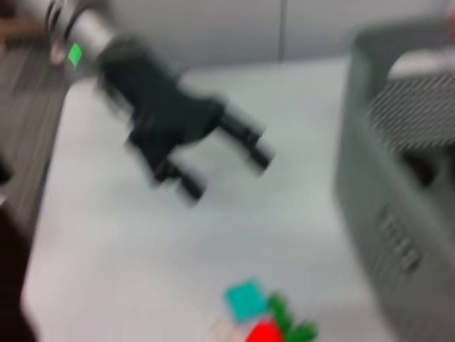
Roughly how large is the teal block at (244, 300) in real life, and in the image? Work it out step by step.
Actual size ≈ 3.3 cm
Edge pixels: (230, 308), (262, 292)
Size in pixels = √((262 - 230)² + (308 - 292)²) = 36 px
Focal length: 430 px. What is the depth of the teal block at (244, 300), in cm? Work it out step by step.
Depth = focal length × actual size / size in pixels = 430 × 3.3 / 36 = 39.4 cm
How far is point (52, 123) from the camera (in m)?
1.688
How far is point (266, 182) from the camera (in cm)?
50.2
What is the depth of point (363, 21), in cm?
72.1
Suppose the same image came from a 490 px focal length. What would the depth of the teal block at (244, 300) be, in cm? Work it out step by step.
Depth = focal length × actual size / size in pixels = 490 × 3.3 / 36 = 44.9 cm
